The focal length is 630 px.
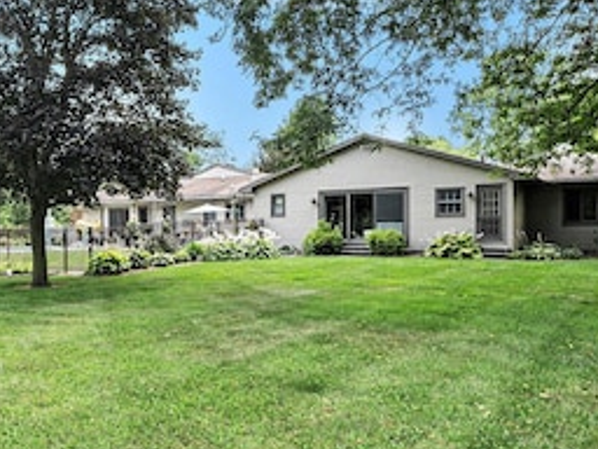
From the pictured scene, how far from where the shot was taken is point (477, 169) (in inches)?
831

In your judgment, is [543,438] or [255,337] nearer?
[543,438]

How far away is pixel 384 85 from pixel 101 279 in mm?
7517

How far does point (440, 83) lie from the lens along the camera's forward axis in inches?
455

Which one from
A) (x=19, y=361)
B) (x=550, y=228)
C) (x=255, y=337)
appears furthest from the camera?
(x=550, y=228)

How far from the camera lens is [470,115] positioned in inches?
531

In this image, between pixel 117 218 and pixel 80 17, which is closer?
pixel 80 17

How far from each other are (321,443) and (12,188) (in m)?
10.2

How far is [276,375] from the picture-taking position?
5.70m

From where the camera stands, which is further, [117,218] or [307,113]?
[117,218]

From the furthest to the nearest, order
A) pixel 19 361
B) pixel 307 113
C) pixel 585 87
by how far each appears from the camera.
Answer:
pixel 585 87
pixel 307 113
pixel 19 361

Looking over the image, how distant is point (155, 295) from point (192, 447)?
7332mm

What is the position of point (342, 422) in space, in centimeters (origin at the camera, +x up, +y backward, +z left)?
(-138, -451, -26)

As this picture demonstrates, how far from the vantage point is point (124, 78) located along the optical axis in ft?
36.7

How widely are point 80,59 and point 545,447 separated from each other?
997cm

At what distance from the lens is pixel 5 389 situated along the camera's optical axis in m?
4.87

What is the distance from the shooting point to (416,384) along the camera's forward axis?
5.57 m

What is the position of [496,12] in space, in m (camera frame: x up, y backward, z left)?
(3.51, -11.31, -3.12)

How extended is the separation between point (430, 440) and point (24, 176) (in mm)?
9839

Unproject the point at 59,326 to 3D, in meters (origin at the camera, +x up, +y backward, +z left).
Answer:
(-1.34, -7.80, 3.17)

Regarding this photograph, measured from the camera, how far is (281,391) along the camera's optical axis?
519cm

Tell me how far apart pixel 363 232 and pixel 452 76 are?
12.0 meters

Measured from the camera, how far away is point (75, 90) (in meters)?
10.9
